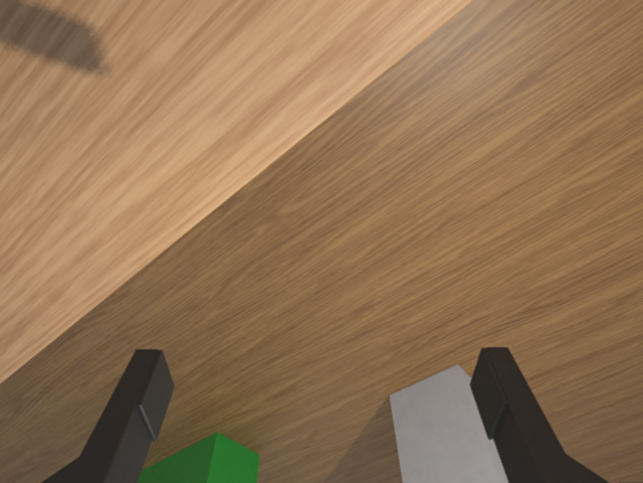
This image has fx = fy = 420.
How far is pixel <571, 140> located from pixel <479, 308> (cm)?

55.9 cm.

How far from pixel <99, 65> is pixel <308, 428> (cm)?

170.4 cm.

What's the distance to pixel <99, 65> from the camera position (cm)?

23.6 cm.

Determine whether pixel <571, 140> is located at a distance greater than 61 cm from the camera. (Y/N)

Y.

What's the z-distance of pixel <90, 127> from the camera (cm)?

25.7 cm.

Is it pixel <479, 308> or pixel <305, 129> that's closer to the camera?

Pixel <305, 129>.

